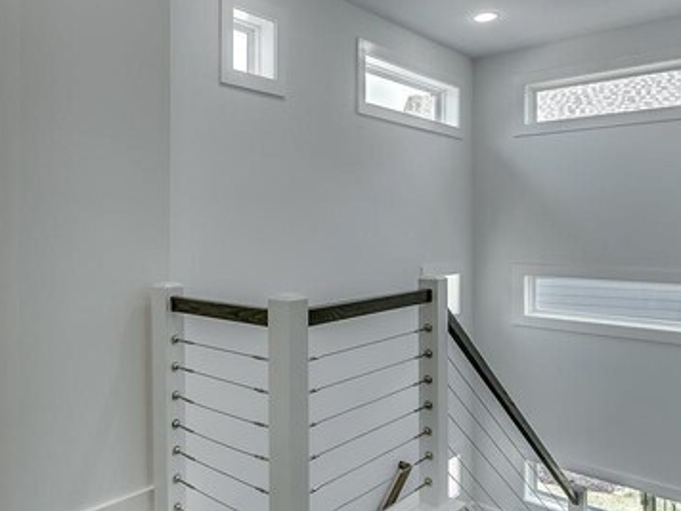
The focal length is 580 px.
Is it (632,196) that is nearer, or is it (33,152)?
(33,152)

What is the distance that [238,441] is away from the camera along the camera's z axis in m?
3.37

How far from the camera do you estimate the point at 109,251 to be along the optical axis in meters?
2.17

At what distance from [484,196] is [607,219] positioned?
3.46ft

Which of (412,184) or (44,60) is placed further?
(412,184)

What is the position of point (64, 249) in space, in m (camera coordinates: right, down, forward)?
(-1.03, -0.02, 2.00)

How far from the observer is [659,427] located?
4.94m

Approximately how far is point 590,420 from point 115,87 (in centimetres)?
465

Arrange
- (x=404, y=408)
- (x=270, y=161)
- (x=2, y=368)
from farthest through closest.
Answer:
(x=404, y=408) > (x=270, y=161) > (x=2, y=368)

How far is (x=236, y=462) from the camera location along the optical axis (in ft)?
11.0

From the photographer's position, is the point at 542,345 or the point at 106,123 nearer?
the point at 106,123

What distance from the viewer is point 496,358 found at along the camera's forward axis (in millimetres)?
5673

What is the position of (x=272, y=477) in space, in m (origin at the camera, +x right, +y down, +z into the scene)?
(-0.25, 0.76, 2.00)

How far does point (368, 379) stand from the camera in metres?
4.42

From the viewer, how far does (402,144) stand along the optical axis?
15.7 feet

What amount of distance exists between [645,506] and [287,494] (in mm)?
4131

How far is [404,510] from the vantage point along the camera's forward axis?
2.75 m

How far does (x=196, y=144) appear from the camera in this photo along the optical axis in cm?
305

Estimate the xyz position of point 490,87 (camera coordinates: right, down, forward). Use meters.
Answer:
(1.36, -1.59, 5.66)

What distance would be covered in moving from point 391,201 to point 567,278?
1.81m

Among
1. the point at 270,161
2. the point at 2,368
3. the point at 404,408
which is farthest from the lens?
the point at 404,408

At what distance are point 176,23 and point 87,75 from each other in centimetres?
102

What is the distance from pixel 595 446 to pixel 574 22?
3408mm
